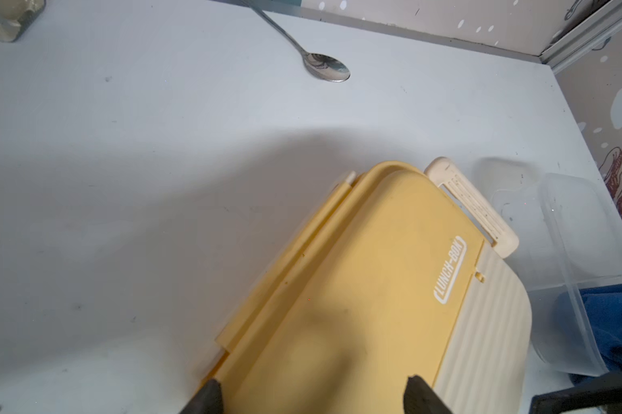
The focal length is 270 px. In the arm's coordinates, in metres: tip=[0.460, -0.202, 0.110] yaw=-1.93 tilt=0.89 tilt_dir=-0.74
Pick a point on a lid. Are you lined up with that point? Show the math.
Lid: pixel (366, 292)
Going straight down, the gripper lands at: (306, 387)
Gap right in the image ~ 0.030 m
Gap up in the image ~ 0.034 m
Image right, in the arm's axes = (cos(yaw), sin(yaw)) = (cos(-1.93), sin(-1.93)) = (-0.352, -0.936)
Image up, in the arm's axes = (-sin(yaw), cos(yaw)) = (0.936, -0.352)
Move = gap right * image right + gap up * image up = 0.030 * (-0.352, -0.936) + 0.034 * (0.936, -0.352) = (0.021, -0.040) m
Goal = tip + move = (0.460, -0.202) + (0.021, -0.040) = (0.481, -0.242) m
Distance to move = sqrt(0.021**2 + (-0.040)**2) = 0.045 m
Lined up (within 0.02 m)? 0.045 >= 0.02, so no
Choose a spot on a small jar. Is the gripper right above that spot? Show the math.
Small jar: pixel (6, 17)
Going straight down, the gripper lands at: (306, 387)
Gap right in the image ~ -0.162 m
Gap up in the image ~ 0.184 m
Image right, in the arm's axes = (cos(yaw), sin(yaw)) = (cos(-1.93), sin(-1.93)) = (-0.352, -0.936)
Image up, in the arm's axes = (-sin(yaw), cos(yaw)) = (0.936, -0.352)
Move = gap right * image right + gap up * image up = -0.162 * (-0.352, -0.936) + 0.184 * (0.936, -0.352) = (0.229, 0.087) m
Goal = tip + move = (0.460, -0.202) + (0.229, 0.087) = (0.689, -0.115) m
Distance to move = sqrt(0.229**2 + 0.087**2) = 0.245 m
Lined up (within 0.02 m)? 0.245 >= 0.02, so no
